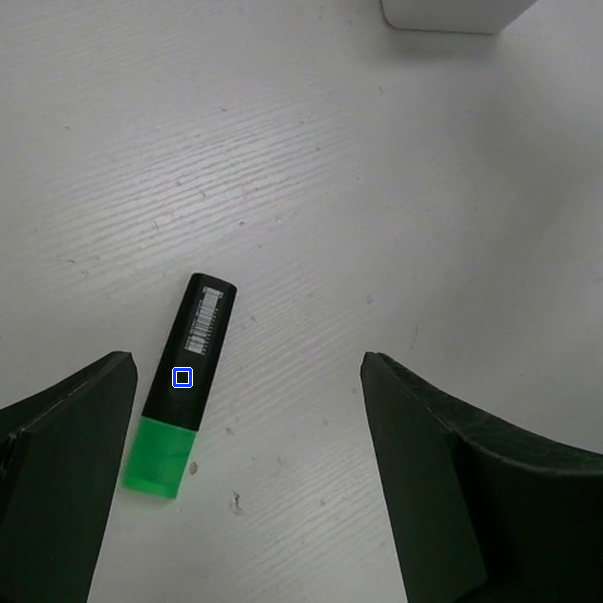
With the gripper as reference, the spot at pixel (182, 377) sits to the left.
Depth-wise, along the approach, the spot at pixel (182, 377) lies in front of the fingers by 0.037 meters.
